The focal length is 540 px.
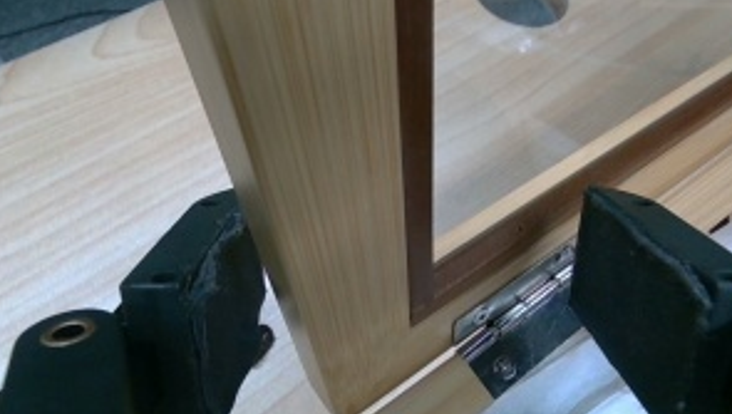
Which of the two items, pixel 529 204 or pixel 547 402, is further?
pixel 547 402

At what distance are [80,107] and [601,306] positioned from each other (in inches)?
8.13

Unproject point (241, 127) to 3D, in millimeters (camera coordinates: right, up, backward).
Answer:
(-11, 7, -49)

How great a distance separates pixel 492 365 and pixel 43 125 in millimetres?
193

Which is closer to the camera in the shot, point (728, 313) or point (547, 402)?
point (728, 313)

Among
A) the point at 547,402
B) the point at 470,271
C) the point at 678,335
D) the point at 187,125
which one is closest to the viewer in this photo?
the point at 678,335

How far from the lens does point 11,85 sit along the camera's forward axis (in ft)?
0.716

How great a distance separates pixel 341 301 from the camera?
0.070 metres

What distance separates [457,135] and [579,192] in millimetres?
123

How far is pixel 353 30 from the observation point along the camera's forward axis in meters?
0.051

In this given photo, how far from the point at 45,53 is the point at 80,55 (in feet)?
0.045

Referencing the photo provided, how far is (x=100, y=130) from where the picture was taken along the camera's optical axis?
21.2cm

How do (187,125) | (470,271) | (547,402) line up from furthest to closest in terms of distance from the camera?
(187,125) → (547,402) → (470,271)

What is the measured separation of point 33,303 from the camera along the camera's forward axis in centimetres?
17.7

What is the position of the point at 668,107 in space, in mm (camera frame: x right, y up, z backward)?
(70, 23, -124)

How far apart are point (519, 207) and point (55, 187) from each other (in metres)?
0.171

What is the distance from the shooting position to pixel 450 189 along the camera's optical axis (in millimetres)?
210

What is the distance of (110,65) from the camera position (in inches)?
8.99

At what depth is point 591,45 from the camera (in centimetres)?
26.2

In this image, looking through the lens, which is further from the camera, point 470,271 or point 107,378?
point 470,271

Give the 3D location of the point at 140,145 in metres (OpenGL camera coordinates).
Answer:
(-0.087, 0.024, -0.211)

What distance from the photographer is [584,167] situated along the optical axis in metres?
0.103

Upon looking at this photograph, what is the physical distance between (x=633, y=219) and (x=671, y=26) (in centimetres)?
24.4
